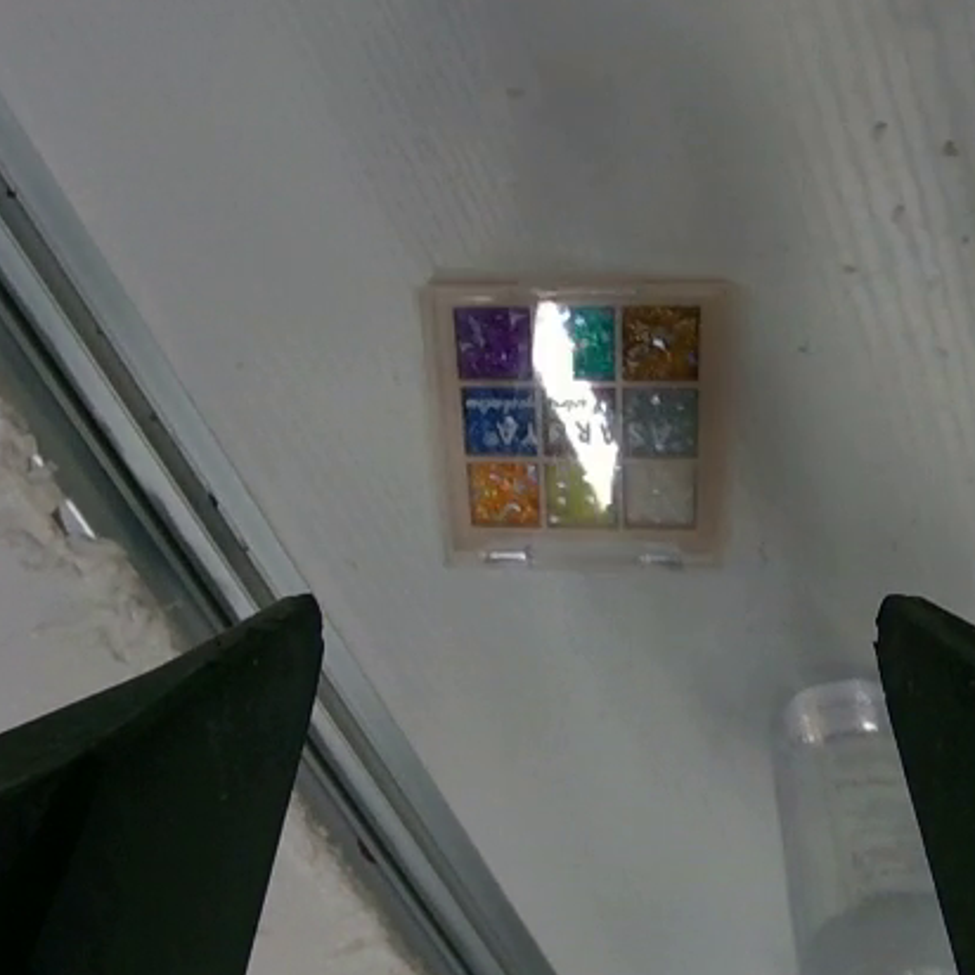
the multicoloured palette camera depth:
8.8 in
